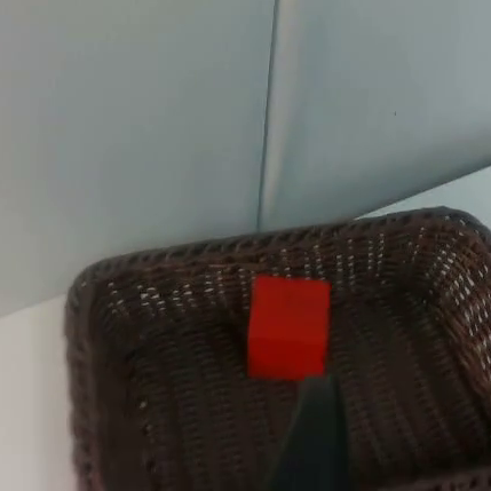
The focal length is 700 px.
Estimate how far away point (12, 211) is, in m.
0.415
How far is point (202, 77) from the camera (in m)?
0.397
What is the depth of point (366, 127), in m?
0.523
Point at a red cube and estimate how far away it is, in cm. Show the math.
Position in the image: (288, 310)
Opposite edges: (285, 379), (292, 280)
Span in the image = √((292 − 285)² + (379 − 280)²) = 99 px
Actual span ≈ 6.7 cm
Depth = focal length × actual span ÷ span in the image = 700 × 6.7 ÷ 99 = 47.4 cm
